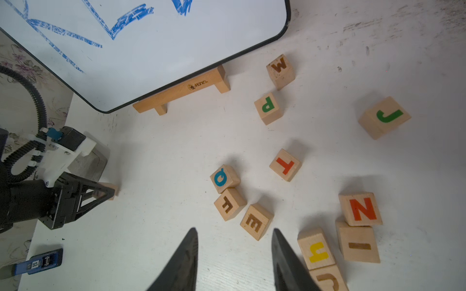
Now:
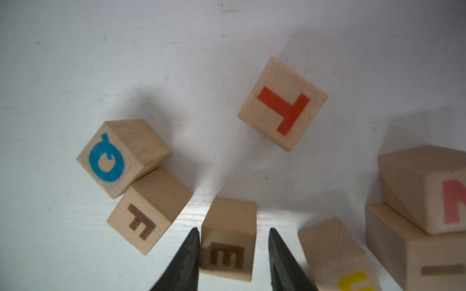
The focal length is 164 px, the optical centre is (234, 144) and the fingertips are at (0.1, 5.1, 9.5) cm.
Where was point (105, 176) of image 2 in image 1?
[218, 184]
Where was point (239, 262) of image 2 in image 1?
[257, 229]
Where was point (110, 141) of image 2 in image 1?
[223, 171]
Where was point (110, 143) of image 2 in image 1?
[223, 171]
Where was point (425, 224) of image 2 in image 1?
[348, 221]
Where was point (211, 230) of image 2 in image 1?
[250, 209]
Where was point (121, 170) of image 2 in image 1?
[225, 182]
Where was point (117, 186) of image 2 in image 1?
[221, 188]
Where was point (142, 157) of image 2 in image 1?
[232, 178]
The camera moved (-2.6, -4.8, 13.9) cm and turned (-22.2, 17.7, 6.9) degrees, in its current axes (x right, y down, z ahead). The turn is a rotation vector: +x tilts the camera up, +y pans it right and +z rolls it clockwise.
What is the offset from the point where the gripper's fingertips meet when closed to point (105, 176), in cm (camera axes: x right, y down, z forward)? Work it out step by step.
In image 1: (218, 184)
Lens distortion: small
Without the rotation = (218, 184) rotated by (22.2, -17.7, -6.9) degrees = (165, 125)
Shift in x = 165 - 105 = 60 px
Pixels from centre = 165 - 234 = -69 px
Depth = (focal length × move right - pixels from centre × move ahead) / shift = (164 × (-2.6) - (-69) × 13.9) / 60 = (-426.4 - (-959.1)) / 60 = 532.7 / 60 = 8.9 cm
Right of the camera = (x - centre x) × depth / focal length = (105 - 234) × 8.9 / 164 = -7.0 cm
Down from the camera = (y - centre y) × depth / focal length = (176 - 144) × 8.9 / 164 = 1.7 cm
Offset = (right, down, depth) - fingertips = (-7.0, 1.7, 8.9) - (0.1, 5.1, 9.5) = (-7.1, -3.4, -0.6) cm
Between the fingers? no
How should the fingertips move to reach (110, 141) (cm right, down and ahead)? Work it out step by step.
In image 1: (223, 171)
Lens distortion: small
Without the rotation = (223, 171) rotated by (22.2, -17.7, -6.9) degrees = (168, 110)
Shift in x = 168 - 110 = 58 px
Pixels from centre = 168 - 234 = -66 px
Depth = (focal length × move right - pixels from centre × move ahead) / shift = (164 × (-2.6) - (-66) × 13.9) / 58 = (-426.4 - (-917.4)) / 58 = 491 / 58 = 8.5 cm
Right of the camera = (x - centre x) × depth / focal length = (110 - 234) × 8.5 / 164 = -6.4 cm
Down from the camera = (y - centre y) × depth / focal length = (141 - 144) × 8.5 / 164 = -0.2 cm
Offset = (right, down, depth) - fingertips = (-6.4, -0.2, 8.5) - (0.1, 5.1, 9.5) = (-6.5, -5.3, -1.0) cm
Between the fingers? no
